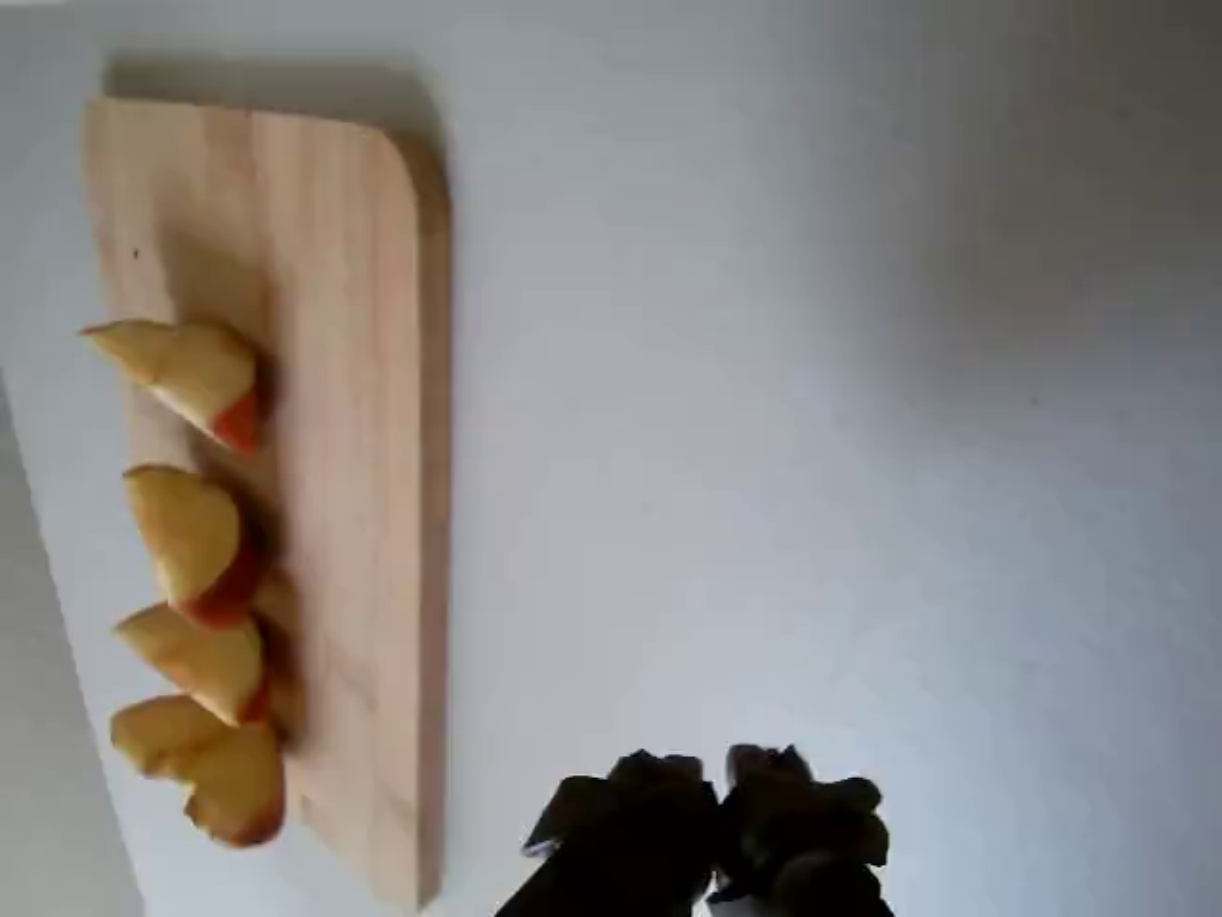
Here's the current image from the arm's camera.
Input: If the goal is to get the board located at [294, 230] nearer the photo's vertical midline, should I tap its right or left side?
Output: left
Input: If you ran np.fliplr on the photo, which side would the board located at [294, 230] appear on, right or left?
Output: right
